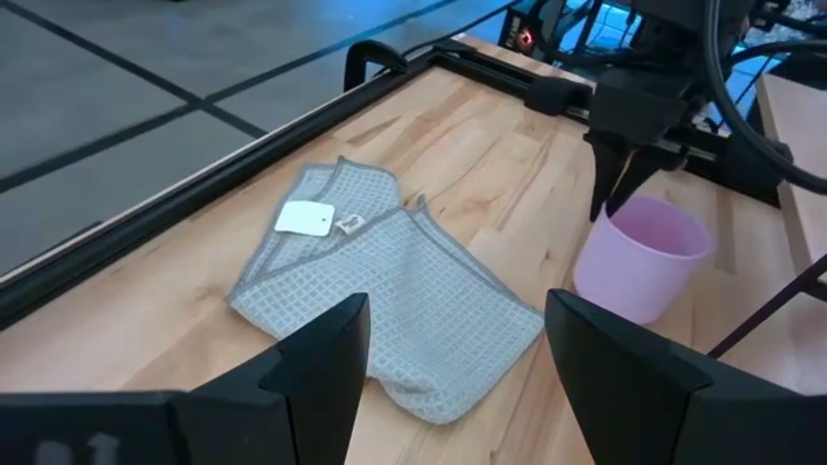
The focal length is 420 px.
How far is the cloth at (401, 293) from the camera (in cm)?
35.8
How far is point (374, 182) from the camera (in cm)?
43.6
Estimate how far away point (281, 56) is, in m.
2.658
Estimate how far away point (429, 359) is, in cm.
29.8
